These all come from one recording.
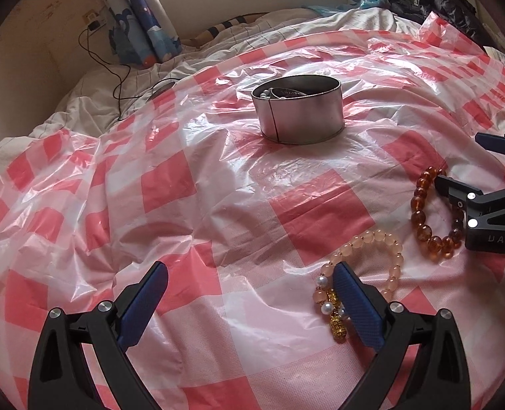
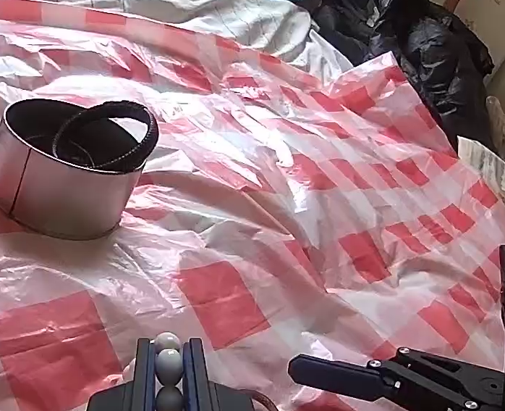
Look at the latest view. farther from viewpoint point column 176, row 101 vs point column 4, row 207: point column 176, row 101
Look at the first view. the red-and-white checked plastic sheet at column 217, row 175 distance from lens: 0.185m
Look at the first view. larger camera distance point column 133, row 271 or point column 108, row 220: point column 108, row 220
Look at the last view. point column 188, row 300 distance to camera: 0.255m
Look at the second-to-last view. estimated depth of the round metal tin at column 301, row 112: 0.171m
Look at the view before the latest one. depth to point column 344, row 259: 0.116m
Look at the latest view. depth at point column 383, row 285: 0.421m
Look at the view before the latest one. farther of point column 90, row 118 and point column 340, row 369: point column 90, row 118
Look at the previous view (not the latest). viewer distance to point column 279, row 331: 0.096m
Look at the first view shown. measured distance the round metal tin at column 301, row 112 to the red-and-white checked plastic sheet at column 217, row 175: 0.097m
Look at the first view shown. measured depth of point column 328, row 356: 0.080m
